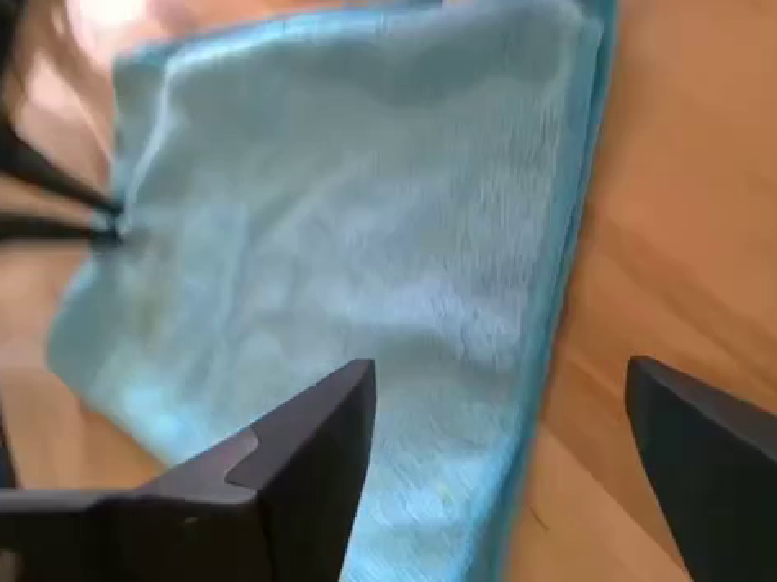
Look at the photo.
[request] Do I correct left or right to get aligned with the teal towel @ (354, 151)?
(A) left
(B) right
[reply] A
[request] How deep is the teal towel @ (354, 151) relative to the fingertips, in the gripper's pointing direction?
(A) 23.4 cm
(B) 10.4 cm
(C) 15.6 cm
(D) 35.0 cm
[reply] B
